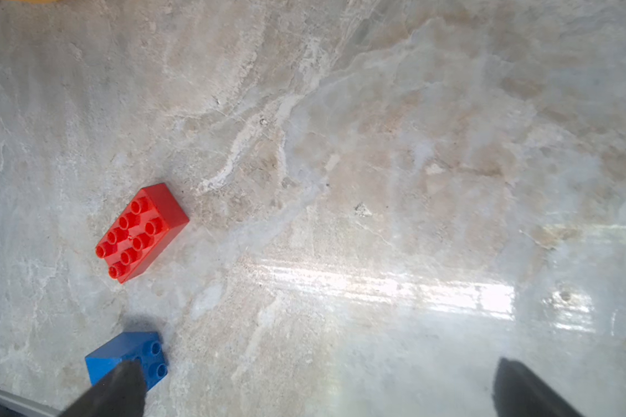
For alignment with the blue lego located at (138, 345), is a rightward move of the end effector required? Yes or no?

no

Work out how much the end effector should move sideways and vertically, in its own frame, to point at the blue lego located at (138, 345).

12.4 cm left, 13.4 cm down

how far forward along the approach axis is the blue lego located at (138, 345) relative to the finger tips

12.1 cm

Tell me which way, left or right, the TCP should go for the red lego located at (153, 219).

left

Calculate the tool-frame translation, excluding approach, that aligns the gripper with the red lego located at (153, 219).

10.2 cm left, 4.5 cm down

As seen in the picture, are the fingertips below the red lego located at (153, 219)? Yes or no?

yes

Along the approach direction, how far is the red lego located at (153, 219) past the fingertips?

13.6 cm

